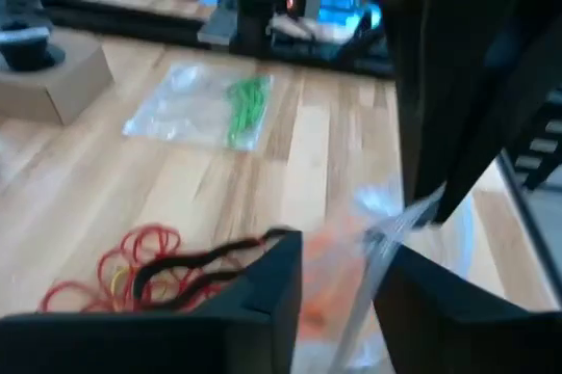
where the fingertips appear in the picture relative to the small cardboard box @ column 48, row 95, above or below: Below.
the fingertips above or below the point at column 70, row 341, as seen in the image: Above.
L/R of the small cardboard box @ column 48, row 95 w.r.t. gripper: Left.
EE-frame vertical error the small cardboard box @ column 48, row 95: Up by 3.0 centimeters.
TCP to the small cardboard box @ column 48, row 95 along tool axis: 26.8 centimeters.
